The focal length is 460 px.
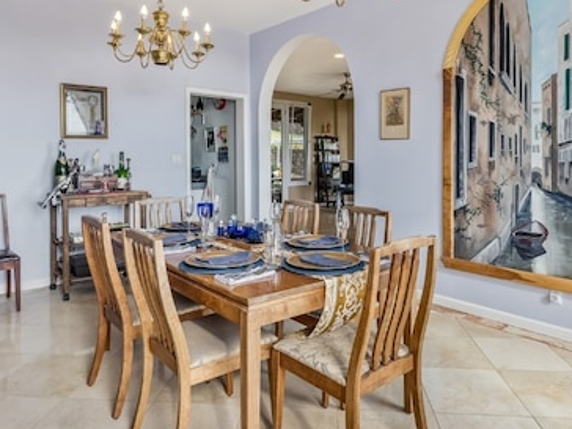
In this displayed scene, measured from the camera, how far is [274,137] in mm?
9397

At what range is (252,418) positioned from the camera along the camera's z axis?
1587 millimetres

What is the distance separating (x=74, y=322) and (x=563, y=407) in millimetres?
3152

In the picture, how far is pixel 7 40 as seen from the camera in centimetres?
397

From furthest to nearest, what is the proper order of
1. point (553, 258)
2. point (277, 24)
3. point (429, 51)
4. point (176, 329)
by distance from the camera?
1. point (277, 24)
2. point (429, 51)
3. point (553, 258)
4. point (176, 329)

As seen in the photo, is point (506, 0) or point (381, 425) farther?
point (506, 0)

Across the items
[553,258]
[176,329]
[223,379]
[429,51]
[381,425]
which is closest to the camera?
[176,329]

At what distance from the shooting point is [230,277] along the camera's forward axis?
1837mm

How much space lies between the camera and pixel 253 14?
4670 millimetres

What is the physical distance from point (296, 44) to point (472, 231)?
284cm

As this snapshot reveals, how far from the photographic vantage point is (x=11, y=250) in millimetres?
4165

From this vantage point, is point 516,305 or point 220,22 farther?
point 220,22

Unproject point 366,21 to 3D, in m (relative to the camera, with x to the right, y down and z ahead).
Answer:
(0.72, -1.71, 3.91)

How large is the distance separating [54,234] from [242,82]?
2.61 meters

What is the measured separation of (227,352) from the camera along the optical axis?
6.14 ft

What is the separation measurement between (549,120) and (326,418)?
90.6 inches

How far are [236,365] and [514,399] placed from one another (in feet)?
4.62

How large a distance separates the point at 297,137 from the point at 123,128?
5.61 m

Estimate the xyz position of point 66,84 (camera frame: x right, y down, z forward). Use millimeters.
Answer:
(-1988, -1203, 4267)

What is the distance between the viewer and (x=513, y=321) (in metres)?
3.14

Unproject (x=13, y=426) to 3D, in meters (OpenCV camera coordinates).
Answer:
(-1.20, 0.94, 2.16)

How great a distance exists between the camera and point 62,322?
347cm

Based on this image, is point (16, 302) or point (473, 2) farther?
point (16, 302)
